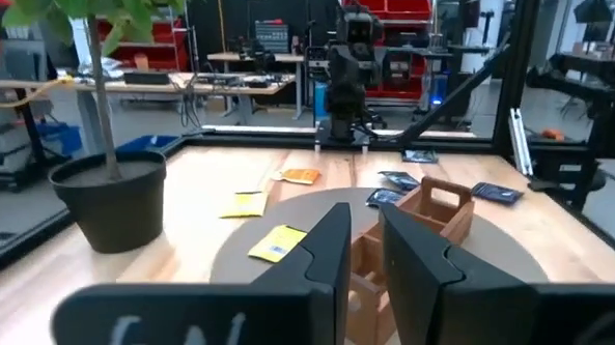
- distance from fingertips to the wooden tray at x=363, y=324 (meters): 0.203
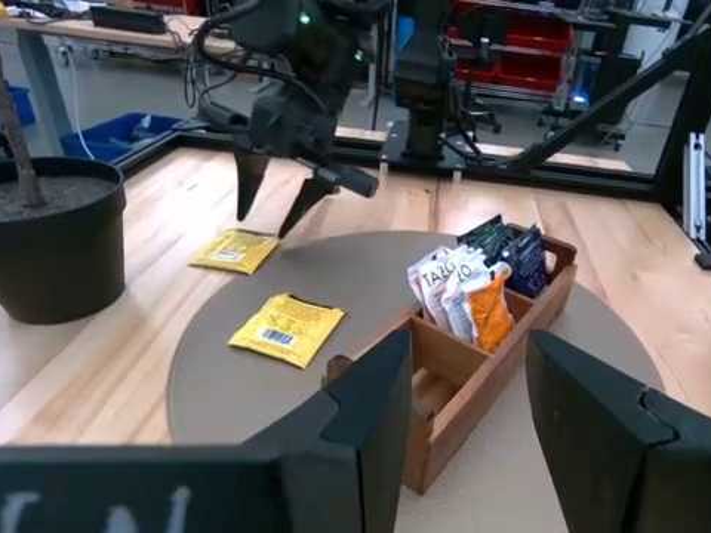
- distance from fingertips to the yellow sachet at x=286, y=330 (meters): 0.300
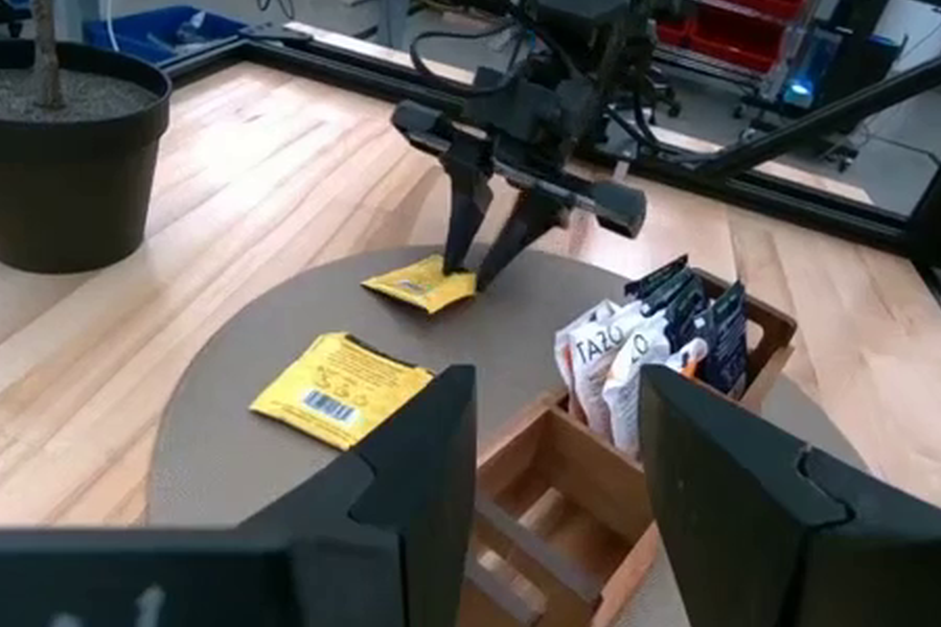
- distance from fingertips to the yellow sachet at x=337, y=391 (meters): 0.256
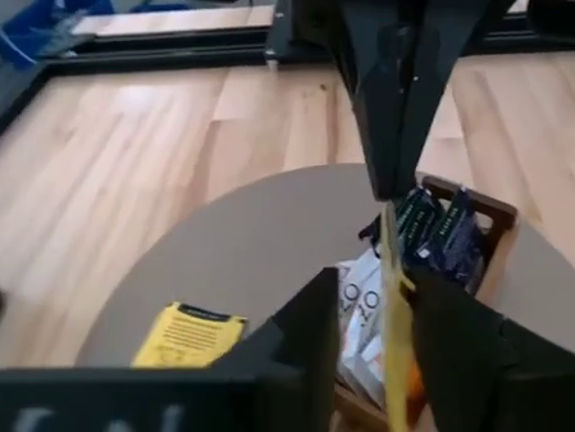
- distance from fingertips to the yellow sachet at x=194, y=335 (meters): 0.229
